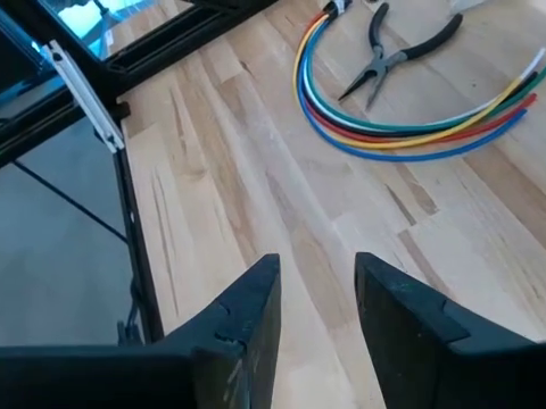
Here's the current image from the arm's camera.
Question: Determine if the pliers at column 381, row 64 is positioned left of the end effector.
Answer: No

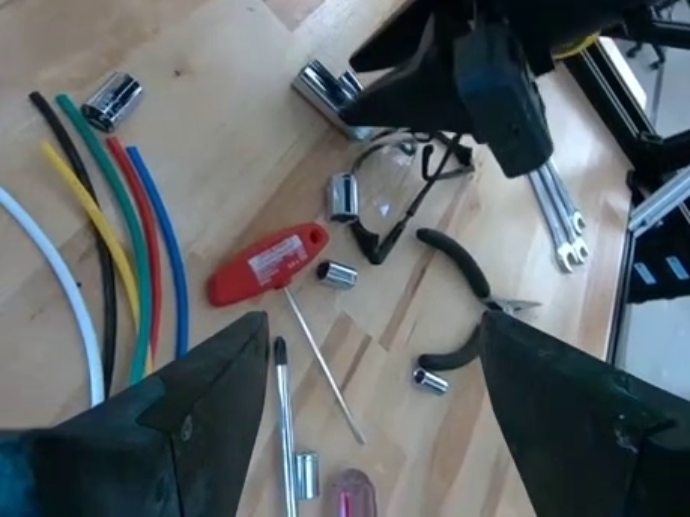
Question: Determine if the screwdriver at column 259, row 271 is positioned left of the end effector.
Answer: Yes

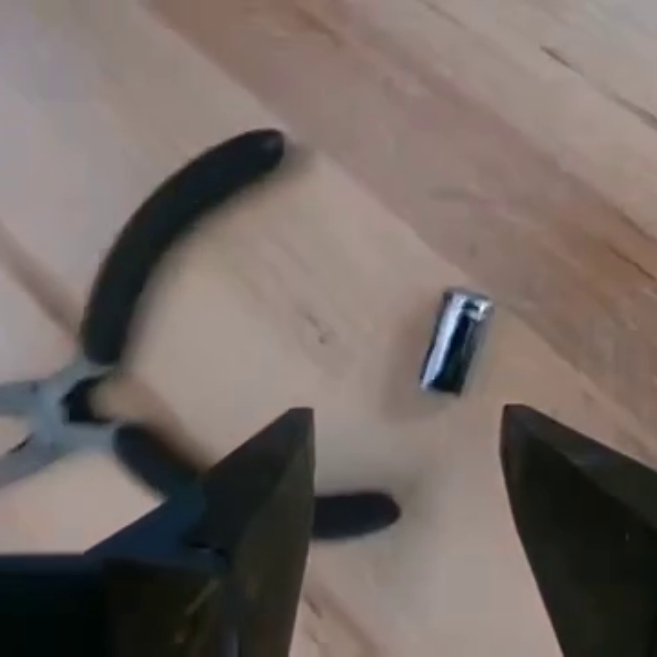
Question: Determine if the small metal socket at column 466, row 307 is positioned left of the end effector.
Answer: No

